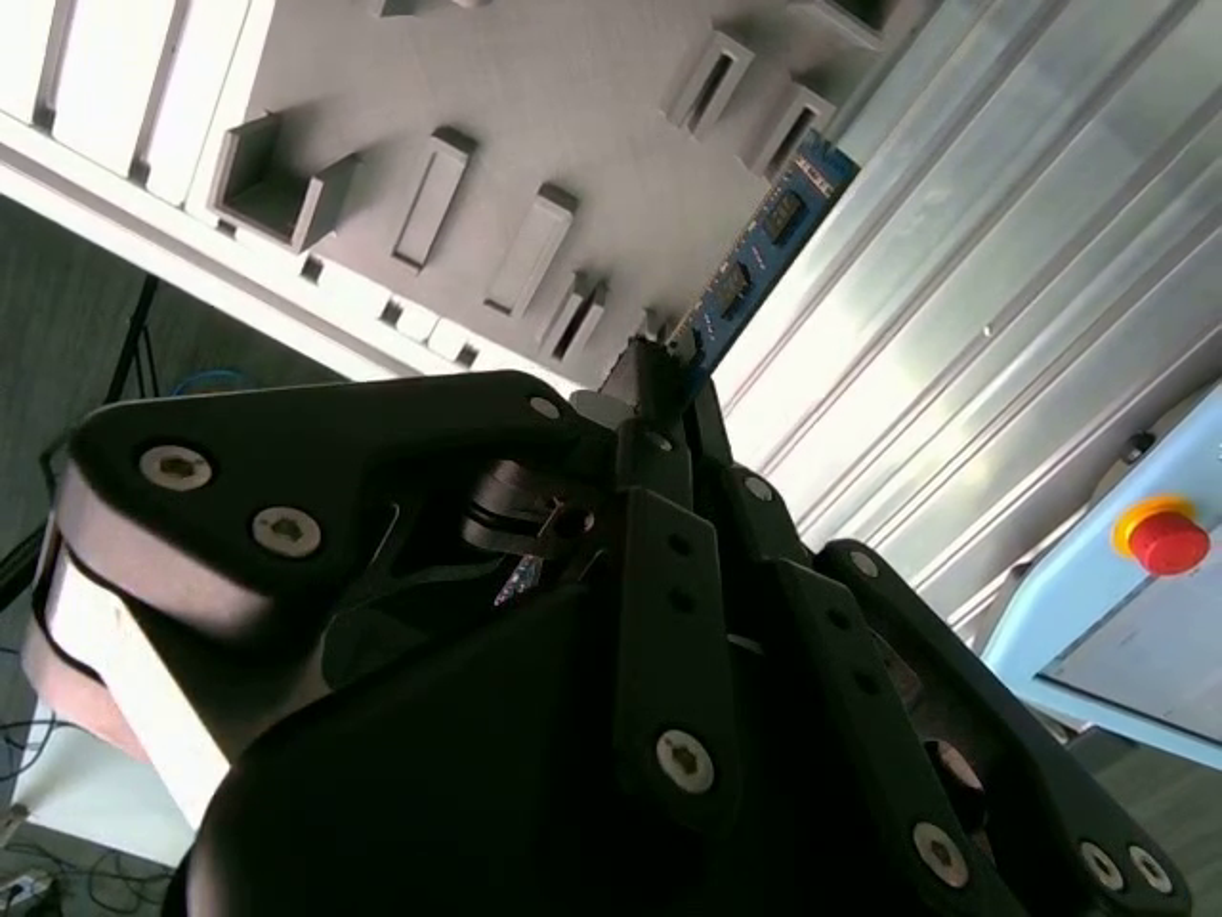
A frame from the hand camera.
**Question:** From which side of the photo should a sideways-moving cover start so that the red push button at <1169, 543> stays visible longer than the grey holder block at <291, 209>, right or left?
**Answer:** left

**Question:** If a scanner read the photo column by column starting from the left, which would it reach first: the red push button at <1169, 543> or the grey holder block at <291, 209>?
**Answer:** the grey holder block

